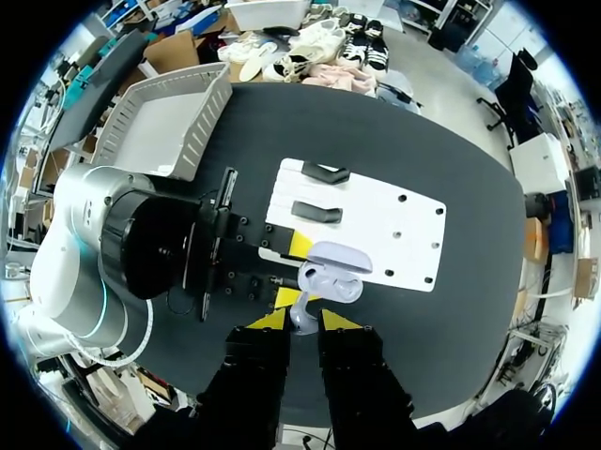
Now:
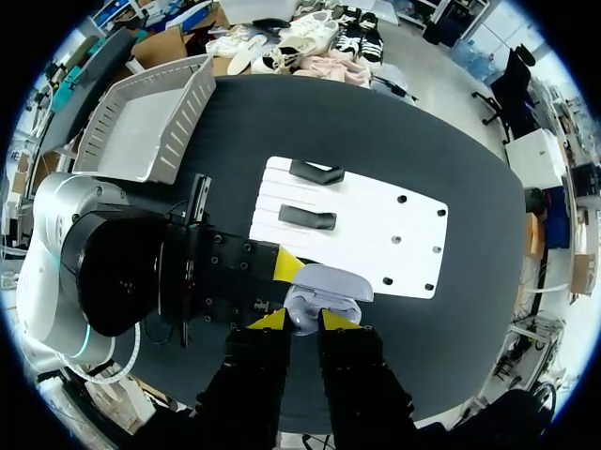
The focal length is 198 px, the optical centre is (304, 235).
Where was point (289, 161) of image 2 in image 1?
[301, 163]
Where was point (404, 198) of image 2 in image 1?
[404, 197]
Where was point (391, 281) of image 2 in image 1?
[392, 273]
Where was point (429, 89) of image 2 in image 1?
[434, 95]
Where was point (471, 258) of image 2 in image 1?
[470, 255]
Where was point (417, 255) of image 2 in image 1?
[416, 249]
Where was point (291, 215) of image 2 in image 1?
[302, 210]
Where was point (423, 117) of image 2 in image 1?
[423, 123]
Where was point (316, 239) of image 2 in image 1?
[324, 231]
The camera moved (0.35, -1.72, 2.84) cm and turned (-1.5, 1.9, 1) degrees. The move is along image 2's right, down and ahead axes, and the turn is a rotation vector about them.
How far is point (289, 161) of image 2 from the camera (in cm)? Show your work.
Match in image 1: (301, 163)
Lens distortion: small
Without the rotation = (301, 163) rotated by (1.5, -1.9, -1) degrees = (293, 157)
Shift in x = 293 − 289 = 4 px, too small to triangulate
Depth by eye ≈ 26.4 cm
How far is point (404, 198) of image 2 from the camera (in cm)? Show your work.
Match in image 1: (404, 197)
Lens distortion: too large to triangulate
Depth by eye ≈ 25.9 cm
